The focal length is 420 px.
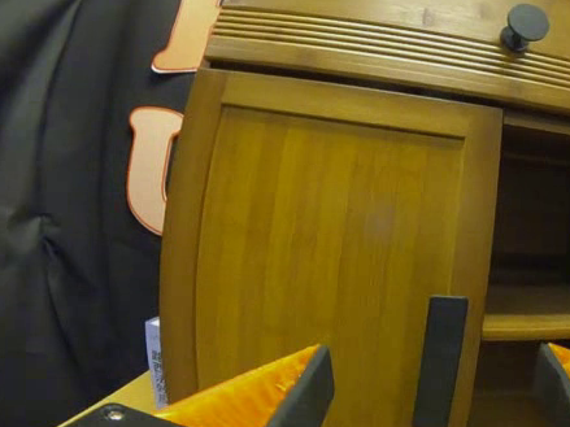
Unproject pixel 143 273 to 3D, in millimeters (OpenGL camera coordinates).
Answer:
(-354, -170, -975)

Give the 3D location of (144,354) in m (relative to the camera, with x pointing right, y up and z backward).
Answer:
(-0.403, -0.426, -1.021)

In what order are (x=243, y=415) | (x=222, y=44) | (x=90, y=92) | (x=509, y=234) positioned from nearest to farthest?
1. (x=243, y=415)
2. (x=222, y=44)
3. (x=509, y=234)
4. (x=90, y=92)

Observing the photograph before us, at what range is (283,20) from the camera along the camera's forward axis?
0.34 m

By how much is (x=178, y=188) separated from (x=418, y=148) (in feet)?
0.67

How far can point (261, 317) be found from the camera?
340 millimetres

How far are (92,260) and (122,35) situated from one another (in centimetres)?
62.9

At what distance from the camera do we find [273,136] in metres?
0.34

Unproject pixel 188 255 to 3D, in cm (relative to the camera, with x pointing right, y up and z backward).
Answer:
(-8.2, -4.0, -34.3)

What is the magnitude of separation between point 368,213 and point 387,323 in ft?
0.34

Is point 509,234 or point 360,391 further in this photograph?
point 509,234

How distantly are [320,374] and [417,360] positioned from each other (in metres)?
0.21

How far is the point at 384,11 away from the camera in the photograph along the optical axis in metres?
0.32

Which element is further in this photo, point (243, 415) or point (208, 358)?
point (208, 358)

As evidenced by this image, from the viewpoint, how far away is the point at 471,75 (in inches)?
12.07

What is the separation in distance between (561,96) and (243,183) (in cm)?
29.1

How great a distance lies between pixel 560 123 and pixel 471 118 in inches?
3.68

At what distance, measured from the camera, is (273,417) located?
0.11m

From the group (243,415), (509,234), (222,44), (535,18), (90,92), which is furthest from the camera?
(90,92)

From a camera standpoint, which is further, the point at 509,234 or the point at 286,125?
the point at 509,234

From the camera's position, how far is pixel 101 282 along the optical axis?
99.6 centimetres

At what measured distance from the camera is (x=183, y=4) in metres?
0.91

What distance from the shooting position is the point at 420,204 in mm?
318
